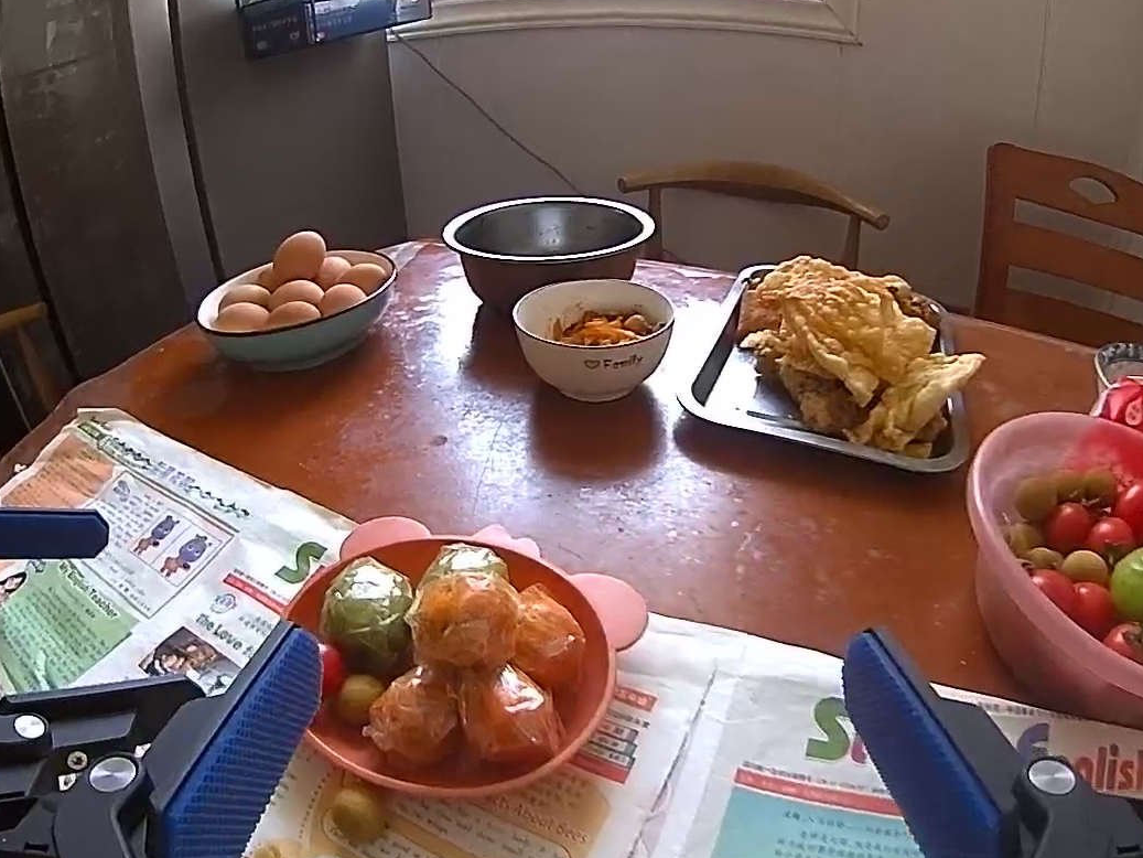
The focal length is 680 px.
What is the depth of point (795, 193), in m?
1.09
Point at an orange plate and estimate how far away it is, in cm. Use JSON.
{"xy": [585, 705], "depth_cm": 25.9}
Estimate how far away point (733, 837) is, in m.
0.23
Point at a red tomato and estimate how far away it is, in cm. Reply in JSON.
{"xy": [1063, 531], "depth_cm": 30.0}
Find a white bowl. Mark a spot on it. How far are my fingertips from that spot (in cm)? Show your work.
Where the fingertips would meet: at (586, 636), depth ≈ 12.9 cm
White bowl: at (585, 372), depth ≈ 43.5 cm
Ahead = object depth - fingertip depth = 43.5 - 12.9 = 30.6 cm
Right of the fingertips ≈ 0.2 cm
Down from the fingertips ≈ -8.7 cm
Total distance = √(ahead² + right² + down²) = √(30.6² + 0.2² + (-8.7)²) = 31.8 cm
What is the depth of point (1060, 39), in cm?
80.2
